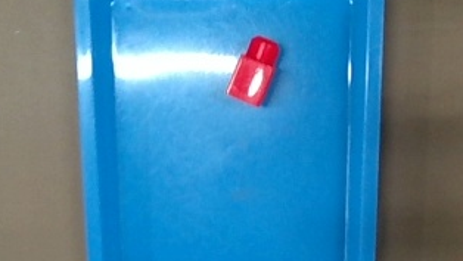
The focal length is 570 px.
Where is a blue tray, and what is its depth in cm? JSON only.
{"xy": [230, 211], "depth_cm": 54.4}
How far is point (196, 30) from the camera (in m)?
0.514
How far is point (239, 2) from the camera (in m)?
0.508
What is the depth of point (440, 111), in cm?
52.1
